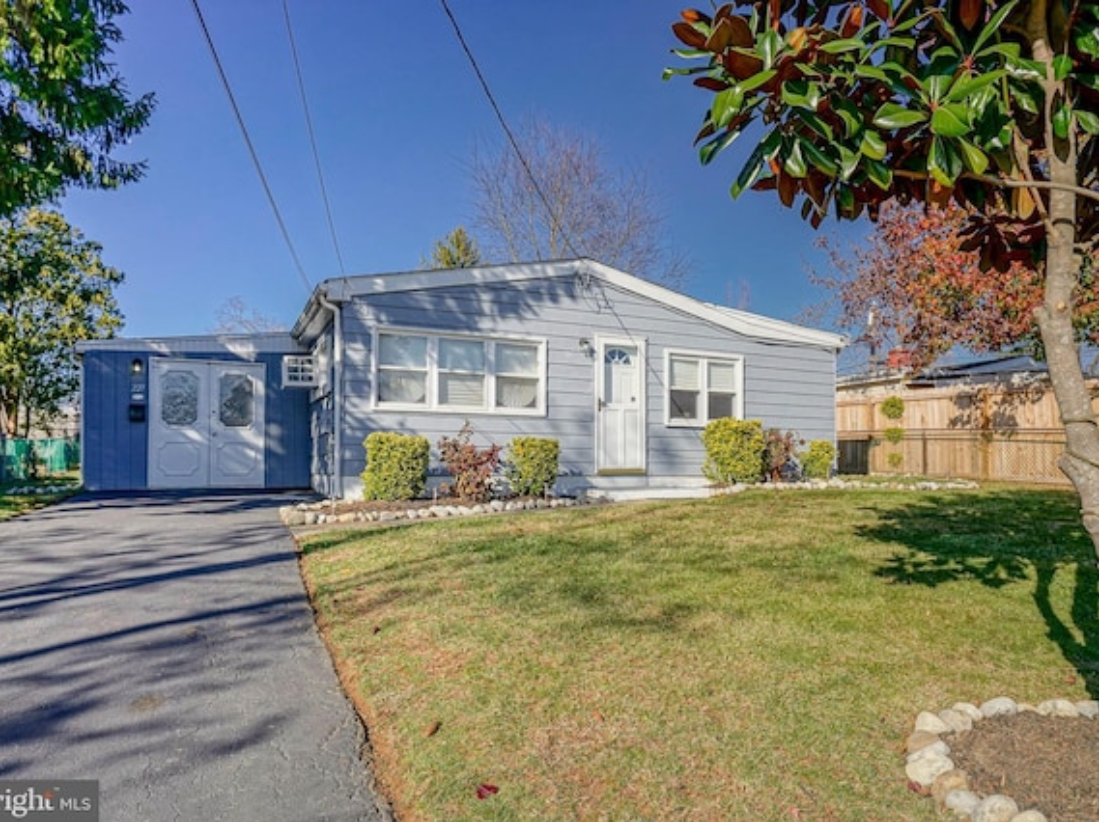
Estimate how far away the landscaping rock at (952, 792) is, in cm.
196.5
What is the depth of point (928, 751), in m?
2.117
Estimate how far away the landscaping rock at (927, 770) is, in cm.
205.2
